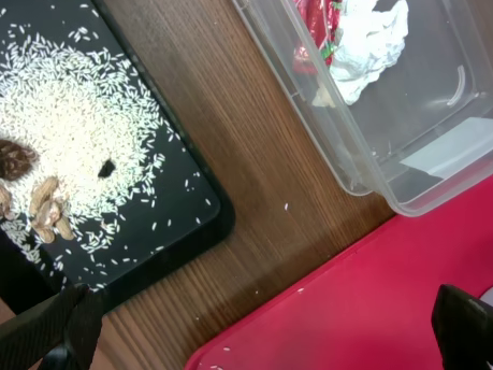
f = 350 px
- left shift needed to align gripper with the black tray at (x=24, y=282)?
[A] No [B] Yes
- B
- The black tray: how far in front of the fingers, along the direction the hand points?
[A] 0.512m [B] 0.281m [C] 0.933m [D] 0.154m
- D
